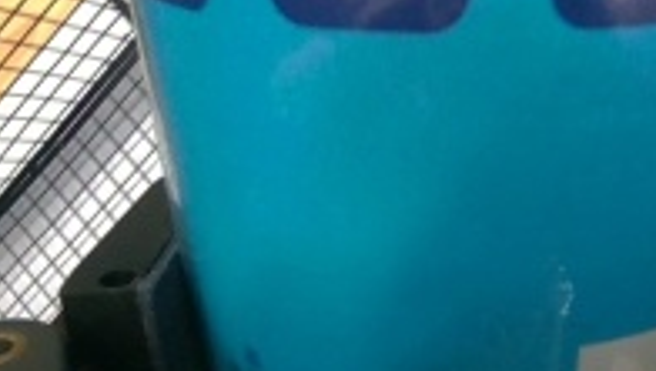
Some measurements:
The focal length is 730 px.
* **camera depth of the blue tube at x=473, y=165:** 5 cm.
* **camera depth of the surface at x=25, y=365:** 7 cm.
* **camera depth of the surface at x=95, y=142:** 34 cm.
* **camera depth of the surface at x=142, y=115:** 33 cm.
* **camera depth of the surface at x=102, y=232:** 34 cm.
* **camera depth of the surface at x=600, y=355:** 6 cm.
